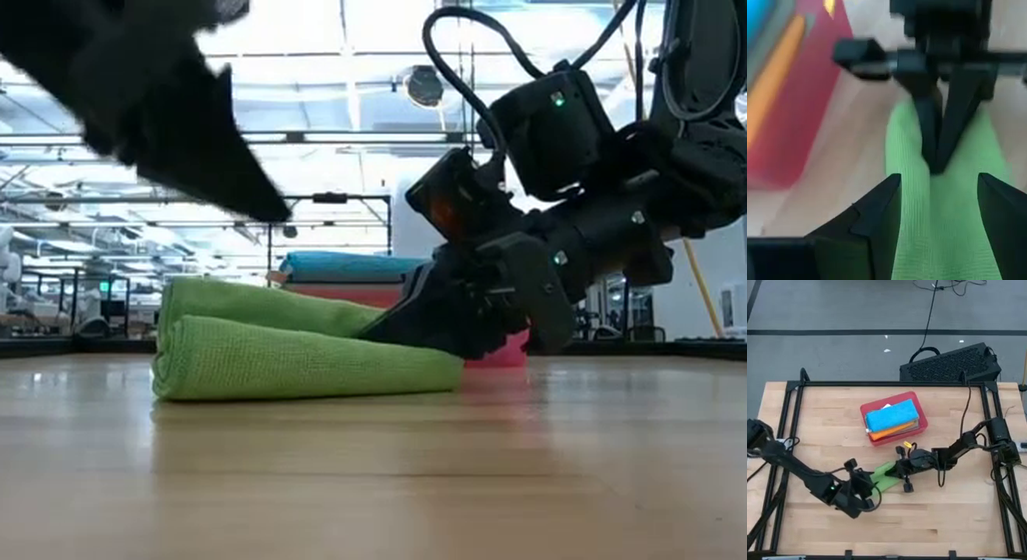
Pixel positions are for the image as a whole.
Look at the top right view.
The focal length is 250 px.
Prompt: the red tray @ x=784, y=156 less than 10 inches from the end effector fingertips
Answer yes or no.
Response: Yes

